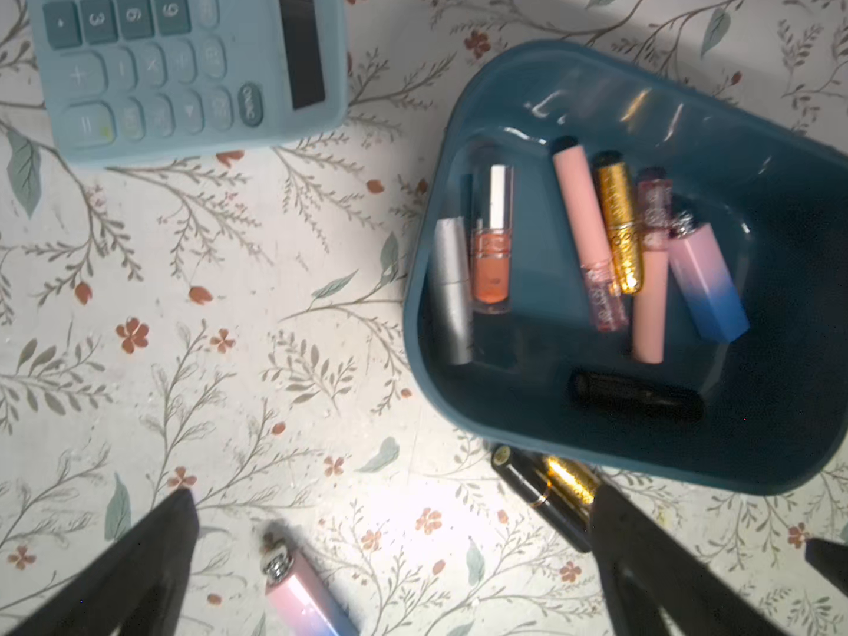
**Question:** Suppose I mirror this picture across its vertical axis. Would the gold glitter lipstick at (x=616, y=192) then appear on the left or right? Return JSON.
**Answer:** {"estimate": "left"}

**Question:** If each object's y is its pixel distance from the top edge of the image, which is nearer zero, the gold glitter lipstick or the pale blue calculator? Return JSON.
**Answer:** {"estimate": "the pale blue calculator"}

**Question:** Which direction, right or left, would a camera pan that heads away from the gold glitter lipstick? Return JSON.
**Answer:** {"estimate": "left"}

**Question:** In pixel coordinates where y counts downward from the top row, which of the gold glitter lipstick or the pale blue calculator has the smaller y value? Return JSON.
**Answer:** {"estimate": "the pale blue calculator"}

